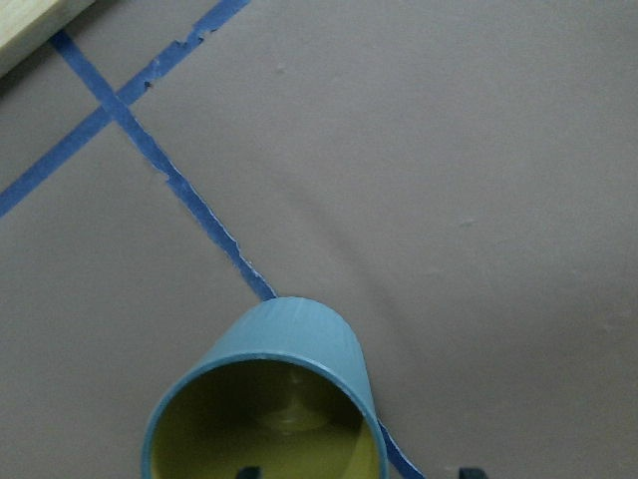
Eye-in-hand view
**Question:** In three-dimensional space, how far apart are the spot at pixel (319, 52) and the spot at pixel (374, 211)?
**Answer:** Roughly 9 centimeters.

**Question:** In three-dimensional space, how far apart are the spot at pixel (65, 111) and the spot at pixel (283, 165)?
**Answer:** Roughly 12 centimeters.

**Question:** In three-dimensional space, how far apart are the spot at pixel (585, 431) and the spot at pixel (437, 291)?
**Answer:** Roughly 11 centimeters.

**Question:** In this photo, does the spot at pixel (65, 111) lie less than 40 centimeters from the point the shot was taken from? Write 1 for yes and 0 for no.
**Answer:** 1

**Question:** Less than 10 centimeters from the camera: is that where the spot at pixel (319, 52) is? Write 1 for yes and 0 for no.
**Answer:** 0

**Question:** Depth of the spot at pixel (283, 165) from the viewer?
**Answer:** Roughly 24 centimeters.

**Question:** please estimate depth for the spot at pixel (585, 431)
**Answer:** Maybe 25 centimeters.

